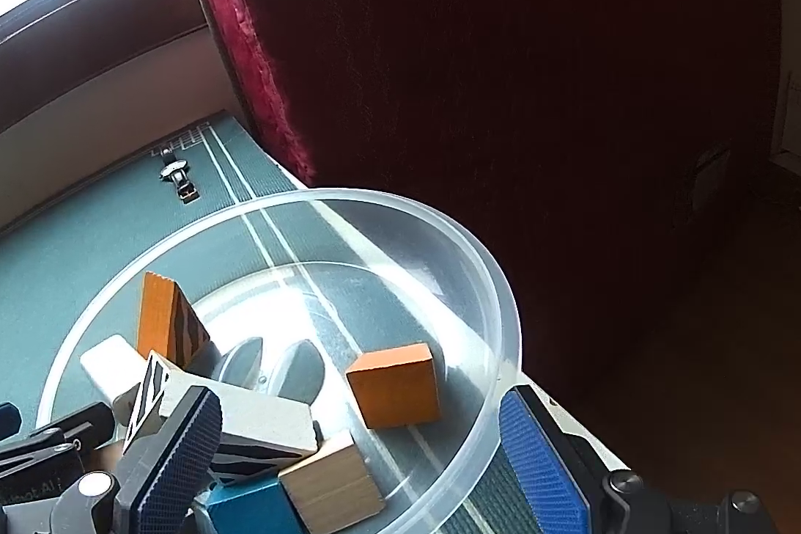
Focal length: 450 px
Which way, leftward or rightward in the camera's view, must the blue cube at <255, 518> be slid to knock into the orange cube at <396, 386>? rightward
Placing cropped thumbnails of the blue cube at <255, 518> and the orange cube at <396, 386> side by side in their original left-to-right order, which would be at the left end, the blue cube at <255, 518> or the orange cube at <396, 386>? the blue cube
